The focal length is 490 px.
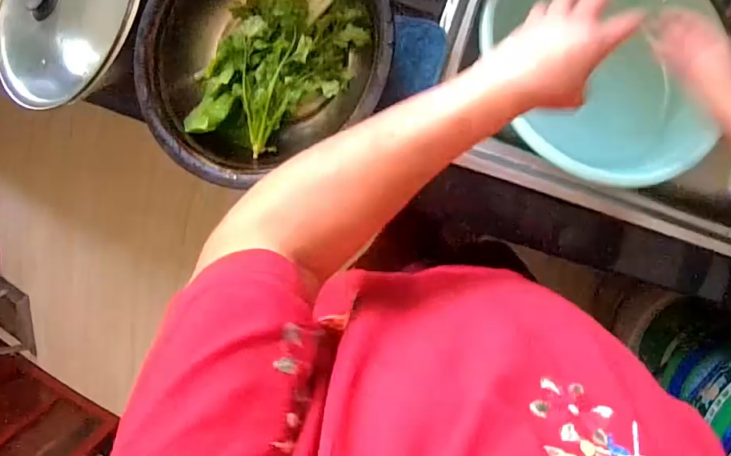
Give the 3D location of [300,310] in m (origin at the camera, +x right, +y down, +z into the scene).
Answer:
(-0.032, 0.040, 0.236)

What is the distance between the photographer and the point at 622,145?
0.597m

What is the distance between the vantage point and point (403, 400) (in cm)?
22.8

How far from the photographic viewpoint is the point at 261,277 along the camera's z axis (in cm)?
23.3

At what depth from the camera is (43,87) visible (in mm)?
486

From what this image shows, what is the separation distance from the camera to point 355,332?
0.283m

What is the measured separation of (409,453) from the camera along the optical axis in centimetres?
19.9

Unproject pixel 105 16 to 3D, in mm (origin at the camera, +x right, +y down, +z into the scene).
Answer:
(-379, -279, 573)

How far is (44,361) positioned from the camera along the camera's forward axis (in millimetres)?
1834

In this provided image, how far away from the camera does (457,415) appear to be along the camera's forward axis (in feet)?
0.714

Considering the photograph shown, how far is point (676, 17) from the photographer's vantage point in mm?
338

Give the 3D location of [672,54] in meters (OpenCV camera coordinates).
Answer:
(0.259, -0.150, 0.342)
